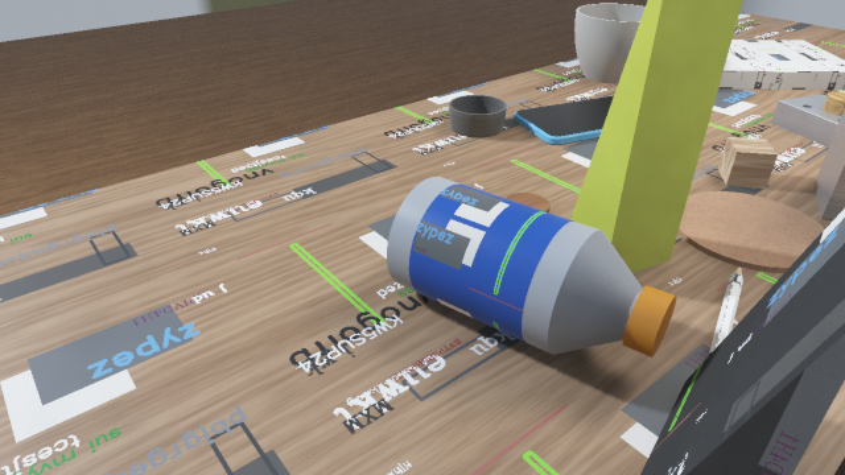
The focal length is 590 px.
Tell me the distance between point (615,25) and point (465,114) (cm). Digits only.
21.8
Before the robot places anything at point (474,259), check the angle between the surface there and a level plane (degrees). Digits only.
58
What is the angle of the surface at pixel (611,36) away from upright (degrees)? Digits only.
5
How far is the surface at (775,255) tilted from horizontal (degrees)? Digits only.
0
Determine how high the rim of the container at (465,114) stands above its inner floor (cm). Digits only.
1.7
